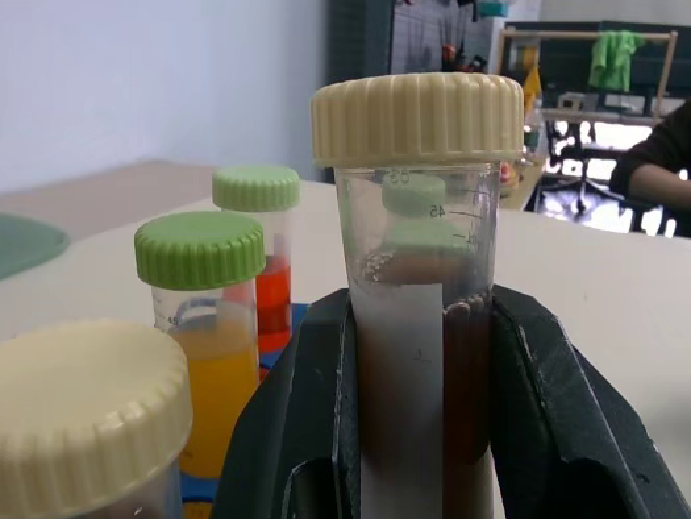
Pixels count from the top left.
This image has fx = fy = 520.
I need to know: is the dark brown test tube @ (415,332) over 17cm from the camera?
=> no
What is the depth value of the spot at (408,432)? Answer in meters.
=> roughly 0.079m
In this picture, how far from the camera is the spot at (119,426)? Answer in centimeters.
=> roughly 8.0cm
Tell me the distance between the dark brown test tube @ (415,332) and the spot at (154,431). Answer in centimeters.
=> roughly 4.4cm
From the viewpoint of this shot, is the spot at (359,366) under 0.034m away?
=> no
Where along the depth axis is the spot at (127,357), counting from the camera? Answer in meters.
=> roughly 0.094m
